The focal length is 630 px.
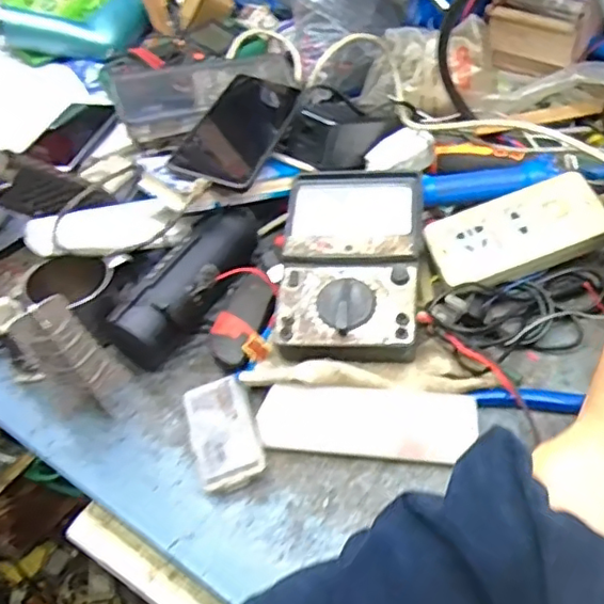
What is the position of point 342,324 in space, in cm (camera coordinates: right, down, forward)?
(3.1, 1.7, 48.2)

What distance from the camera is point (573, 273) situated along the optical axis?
0.516 meters

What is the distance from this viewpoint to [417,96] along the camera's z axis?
0.668 m

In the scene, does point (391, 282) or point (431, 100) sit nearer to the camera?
point (391, 282)

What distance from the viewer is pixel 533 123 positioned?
0.613m

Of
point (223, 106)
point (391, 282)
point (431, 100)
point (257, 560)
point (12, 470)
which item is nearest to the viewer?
point (257, 560)

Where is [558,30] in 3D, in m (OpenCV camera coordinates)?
(0.276, -0.292, 0.646)

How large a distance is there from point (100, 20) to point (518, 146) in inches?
22.18

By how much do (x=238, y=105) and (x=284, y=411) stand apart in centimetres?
67.5

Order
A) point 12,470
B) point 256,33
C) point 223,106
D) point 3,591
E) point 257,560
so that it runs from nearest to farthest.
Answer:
point 257,560, point 12,470, point 256,33, point 223,106, point 3,591

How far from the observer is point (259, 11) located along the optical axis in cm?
80.3

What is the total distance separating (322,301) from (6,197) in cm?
27.6

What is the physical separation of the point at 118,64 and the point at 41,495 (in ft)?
1.591

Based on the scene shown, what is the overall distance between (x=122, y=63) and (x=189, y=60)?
83mm

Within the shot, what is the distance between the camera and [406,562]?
31.2 cm

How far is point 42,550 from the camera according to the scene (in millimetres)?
1301

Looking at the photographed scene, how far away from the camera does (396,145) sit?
2.051 feet

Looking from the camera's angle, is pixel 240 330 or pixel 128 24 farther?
pixel 128 24

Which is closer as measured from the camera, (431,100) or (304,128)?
(304,128)

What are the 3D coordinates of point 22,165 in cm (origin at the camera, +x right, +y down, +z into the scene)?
(-22.4, -11.1, 52.5)

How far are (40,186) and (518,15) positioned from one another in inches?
20.57

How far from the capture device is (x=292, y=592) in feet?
1.121

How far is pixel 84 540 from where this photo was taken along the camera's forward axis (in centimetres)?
49.4
